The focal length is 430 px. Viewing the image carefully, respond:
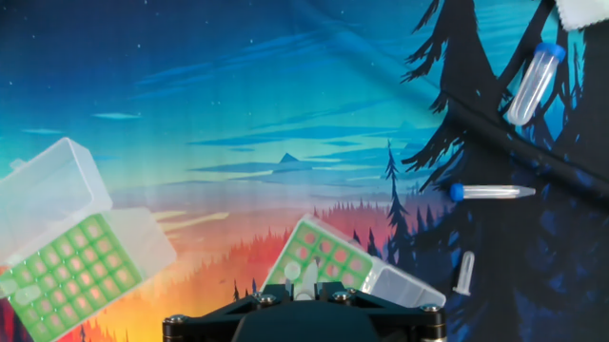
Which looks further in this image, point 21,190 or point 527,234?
point 527,234

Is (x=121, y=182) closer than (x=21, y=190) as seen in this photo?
No

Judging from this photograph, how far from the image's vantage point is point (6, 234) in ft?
1.582

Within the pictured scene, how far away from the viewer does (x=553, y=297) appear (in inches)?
22.03

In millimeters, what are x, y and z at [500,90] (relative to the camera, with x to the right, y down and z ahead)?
(248, -112, 558)

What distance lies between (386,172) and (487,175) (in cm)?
13.0

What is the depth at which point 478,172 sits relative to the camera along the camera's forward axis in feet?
1.834

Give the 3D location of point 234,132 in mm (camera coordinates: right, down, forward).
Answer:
(-97, -59, 565)

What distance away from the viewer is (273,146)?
1.851 feet

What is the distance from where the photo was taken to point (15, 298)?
0.427 metres

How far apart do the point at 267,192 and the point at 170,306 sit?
19.7 centimetres

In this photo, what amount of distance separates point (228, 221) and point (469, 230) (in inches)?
12.38

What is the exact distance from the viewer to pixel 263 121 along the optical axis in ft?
1.851

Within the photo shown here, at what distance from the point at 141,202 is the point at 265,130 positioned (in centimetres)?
18.9

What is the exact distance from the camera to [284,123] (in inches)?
22.19

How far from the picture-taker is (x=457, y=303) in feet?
1.843

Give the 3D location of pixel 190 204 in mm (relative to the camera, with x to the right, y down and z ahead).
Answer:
(-155, 37, 567)

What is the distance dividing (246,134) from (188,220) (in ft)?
0.451

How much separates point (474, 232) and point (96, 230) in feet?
1.467

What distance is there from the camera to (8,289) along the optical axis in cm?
43.0

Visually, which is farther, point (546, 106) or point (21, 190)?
point (546, 106)
